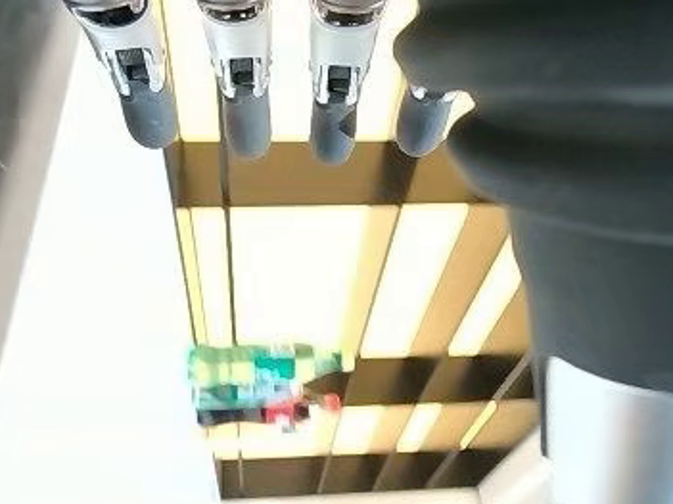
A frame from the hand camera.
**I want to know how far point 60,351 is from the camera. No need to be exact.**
0.41 m.

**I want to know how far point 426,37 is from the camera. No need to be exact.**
0.07 m.

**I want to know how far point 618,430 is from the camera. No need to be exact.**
0.08 m.

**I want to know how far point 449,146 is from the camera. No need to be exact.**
0.08 m.

